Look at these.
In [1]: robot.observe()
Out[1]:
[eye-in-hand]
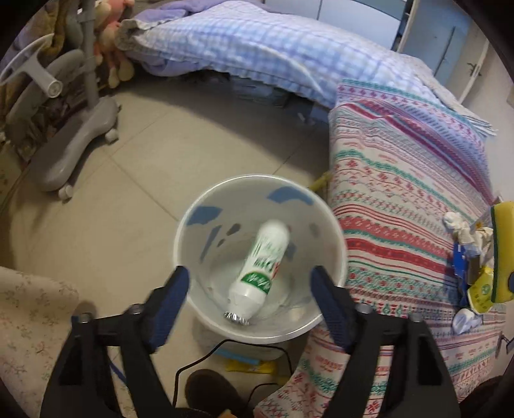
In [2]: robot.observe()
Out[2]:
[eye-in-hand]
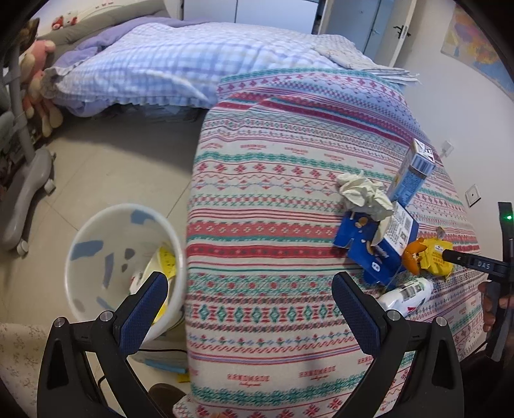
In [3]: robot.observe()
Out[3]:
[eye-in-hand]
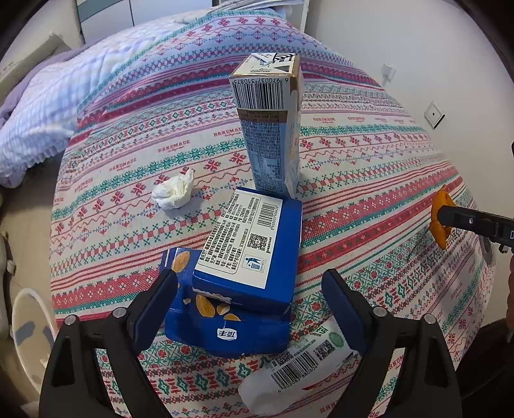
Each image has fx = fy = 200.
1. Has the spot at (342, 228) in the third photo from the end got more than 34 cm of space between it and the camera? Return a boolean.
false
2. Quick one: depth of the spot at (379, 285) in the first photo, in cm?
around 17.0 cm
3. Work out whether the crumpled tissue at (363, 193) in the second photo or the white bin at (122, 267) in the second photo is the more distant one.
the white bin
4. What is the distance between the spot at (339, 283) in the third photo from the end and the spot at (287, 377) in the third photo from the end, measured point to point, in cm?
around 36.6 cm
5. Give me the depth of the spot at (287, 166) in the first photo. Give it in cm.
around 63.1 cm
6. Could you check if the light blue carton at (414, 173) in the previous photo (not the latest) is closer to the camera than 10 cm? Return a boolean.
false
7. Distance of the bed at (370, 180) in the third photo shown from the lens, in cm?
around 19.5 cm
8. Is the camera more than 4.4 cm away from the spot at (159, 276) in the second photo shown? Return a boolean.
true
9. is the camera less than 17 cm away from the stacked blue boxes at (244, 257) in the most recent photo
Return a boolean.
true
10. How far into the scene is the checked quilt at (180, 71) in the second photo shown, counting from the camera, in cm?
around 40.0 cm
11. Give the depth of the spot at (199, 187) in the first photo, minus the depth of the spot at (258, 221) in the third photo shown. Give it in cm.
44.4 cm
